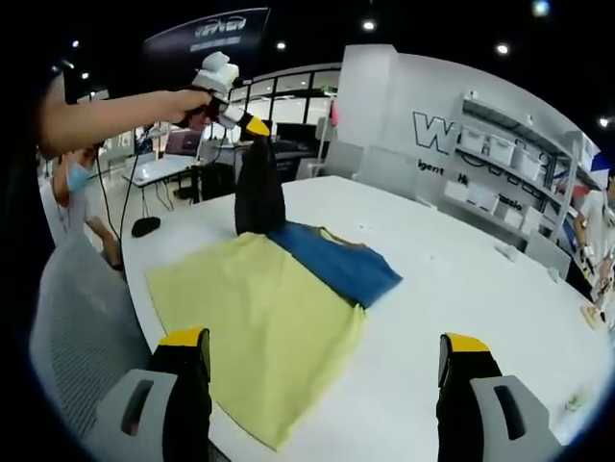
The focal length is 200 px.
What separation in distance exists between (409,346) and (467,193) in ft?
6.686

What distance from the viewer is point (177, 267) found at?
329 millimetres

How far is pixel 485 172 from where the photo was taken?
180.5 cm

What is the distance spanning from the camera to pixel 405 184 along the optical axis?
1514 mm

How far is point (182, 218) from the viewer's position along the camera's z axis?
1.648 ft

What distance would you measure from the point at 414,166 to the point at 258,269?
5.141 feet

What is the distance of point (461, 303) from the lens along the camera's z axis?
0.341 metres

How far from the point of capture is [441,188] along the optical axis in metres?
2.228

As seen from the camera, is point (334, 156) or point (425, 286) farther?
point (334, 156)

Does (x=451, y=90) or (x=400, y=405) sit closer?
(x=400, y=405)

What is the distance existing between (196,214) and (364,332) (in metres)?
0.564

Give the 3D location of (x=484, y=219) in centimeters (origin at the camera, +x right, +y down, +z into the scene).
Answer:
(206.4, -25.6, 189.1)

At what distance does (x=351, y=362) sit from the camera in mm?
228

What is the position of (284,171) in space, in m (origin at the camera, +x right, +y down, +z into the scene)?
(-0.424, -0.866, 2.438)

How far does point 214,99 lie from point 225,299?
329 mm

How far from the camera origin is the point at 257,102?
396.9 cm

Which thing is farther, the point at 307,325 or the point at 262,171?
the point at 262,171
